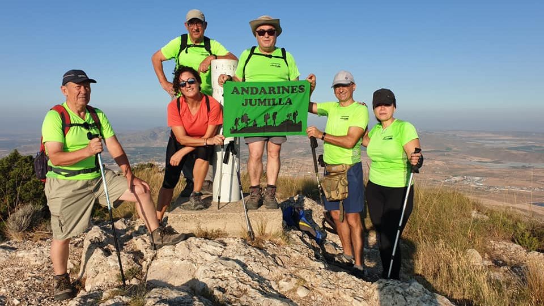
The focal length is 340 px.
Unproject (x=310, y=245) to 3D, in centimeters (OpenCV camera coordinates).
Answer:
(60, 143, 522)

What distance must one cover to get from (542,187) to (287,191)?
1108 cm

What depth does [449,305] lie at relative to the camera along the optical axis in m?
3.48

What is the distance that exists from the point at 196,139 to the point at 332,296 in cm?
272

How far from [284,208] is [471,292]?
3.37 meters

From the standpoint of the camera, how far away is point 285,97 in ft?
16.6

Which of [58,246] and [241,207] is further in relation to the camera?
[241,207]

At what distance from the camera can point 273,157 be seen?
5137mm

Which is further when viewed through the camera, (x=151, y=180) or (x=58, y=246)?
(x=151, y=180)

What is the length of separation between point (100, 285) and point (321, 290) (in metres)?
2.56

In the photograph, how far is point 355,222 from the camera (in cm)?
479

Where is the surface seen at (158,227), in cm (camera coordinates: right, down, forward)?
(-154, 101, 453)

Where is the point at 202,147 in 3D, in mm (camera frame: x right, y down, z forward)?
(-1046, -89, 5012)

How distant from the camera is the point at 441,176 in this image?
13.2 m

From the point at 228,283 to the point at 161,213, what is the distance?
2.11 metres

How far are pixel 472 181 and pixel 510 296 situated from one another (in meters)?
12.8

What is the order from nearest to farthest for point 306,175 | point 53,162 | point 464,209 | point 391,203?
point 53,162
point 391,203
point 464,209
point 306,175

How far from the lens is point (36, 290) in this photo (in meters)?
4.09

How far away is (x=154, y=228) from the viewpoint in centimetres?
452

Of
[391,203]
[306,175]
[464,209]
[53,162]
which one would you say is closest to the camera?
[53,162]

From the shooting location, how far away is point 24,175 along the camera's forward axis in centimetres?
683

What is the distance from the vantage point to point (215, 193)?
5363 millimetres

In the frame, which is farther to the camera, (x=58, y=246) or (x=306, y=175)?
(x=306, y=175)
